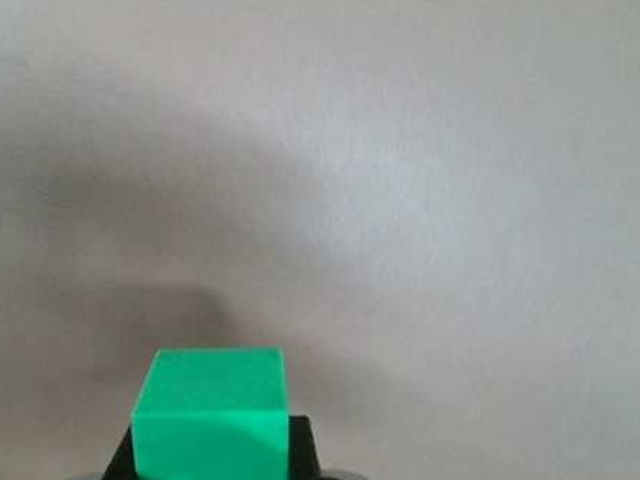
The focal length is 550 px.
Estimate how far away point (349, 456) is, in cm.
21.9
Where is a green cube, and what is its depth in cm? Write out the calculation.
Pixel: (212, 449)
Opposite edges: (132, 445), (288, 445)
Span in pixels = 288 - 132 = 156 px
True span ≈ 3.5 cm
Distance = focal length · true span / span in pixels = 550 · 3.5 / 156 = 12.3 cm
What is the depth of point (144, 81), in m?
0.201
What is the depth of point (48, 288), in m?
0.211
